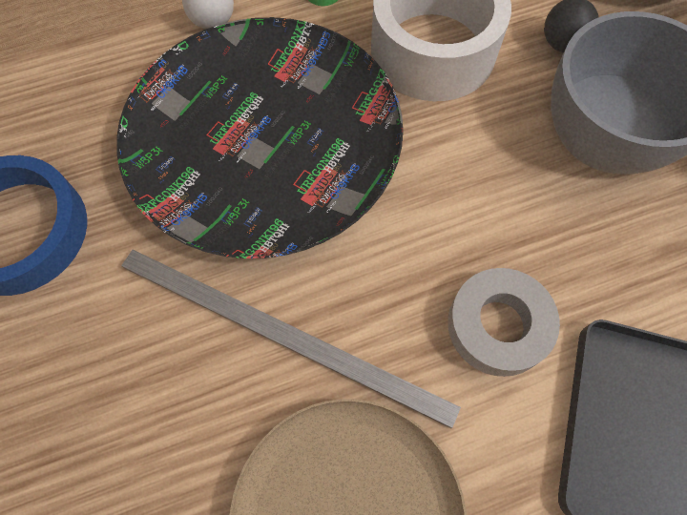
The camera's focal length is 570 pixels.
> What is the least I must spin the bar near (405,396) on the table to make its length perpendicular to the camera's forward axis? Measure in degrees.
26
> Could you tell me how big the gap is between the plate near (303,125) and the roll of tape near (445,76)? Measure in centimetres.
0.5
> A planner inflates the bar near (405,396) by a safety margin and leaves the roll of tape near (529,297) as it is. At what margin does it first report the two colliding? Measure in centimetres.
2.7
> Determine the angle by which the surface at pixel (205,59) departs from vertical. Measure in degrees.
68
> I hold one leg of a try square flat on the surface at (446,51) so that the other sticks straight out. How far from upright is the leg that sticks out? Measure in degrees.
0
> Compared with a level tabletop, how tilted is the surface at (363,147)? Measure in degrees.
16
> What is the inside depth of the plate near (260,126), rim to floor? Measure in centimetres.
1.7
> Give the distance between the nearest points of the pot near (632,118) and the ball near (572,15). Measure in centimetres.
1.1
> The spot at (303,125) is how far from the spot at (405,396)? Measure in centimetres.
21.2
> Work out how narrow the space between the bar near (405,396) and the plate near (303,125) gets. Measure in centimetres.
2.0
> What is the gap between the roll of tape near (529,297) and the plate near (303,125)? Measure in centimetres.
7.9
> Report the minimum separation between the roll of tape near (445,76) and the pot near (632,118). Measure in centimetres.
4.4
